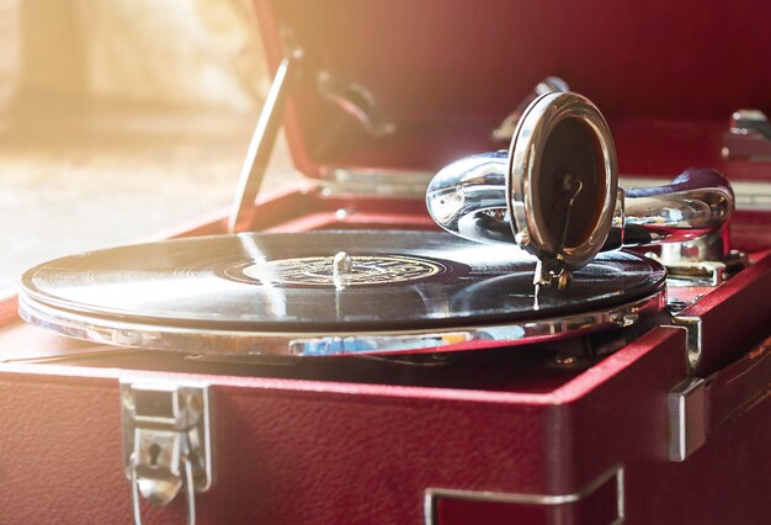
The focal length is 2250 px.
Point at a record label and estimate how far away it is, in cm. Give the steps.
Location: (351, 277)
Opposite edges: (226, 272), (447, 268)
Apparent size = √((447 − 226)² + (272 − 268)²) = 221 px
Real size ≈ 8.7 cm
Distance = focal length × real size ÷ apparent size = 2250 × 8.7 ÷ 221 = 88.6 cm
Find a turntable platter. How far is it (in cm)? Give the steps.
Location: (325, 291)
Opposite edges: (20, 296), (660, 291)
Apparent size = √((660 − 20)² + (296 − 291)²) = 640 px
Real size ≈ 23.4 cm
Distance = focal length × real size ÷ apparent size = 2250 × 23.4 ÷ 640 = 82.3 cm
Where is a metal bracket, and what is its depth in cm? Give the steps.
Location: (262, 143)
Opposite edges: (233, 232), (294, 47)
Apparent size = √((294 − 233)² + (232 − 47)²) = 195 px
Real size ≈ 9.3 cm
Distance = focal length × real size ÷ apparent size = 2250 × 9.3 ÷ 195 = 107.3 cm
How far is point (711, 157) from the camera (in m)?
1.089
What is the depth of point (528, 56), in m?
1.124
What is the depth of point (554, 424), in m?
0.716
